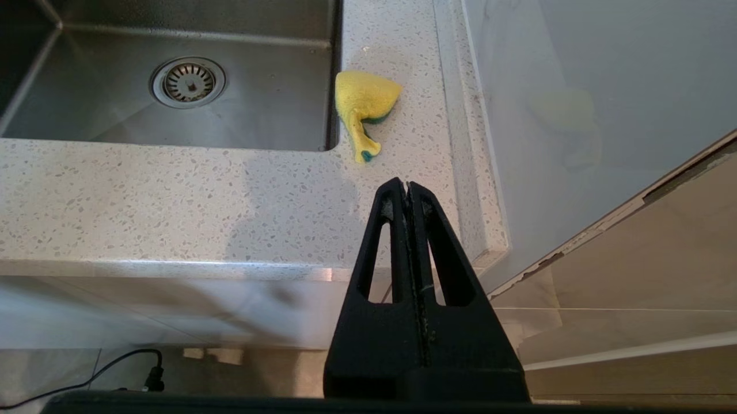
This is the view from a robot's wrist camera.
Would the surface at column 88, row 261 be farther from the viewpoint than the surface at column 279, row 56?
No
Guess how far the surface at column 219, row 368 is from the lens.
0.996 m.
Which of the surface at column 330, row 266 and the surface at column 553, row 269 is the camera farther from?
That's the surface at column 330, row 266.
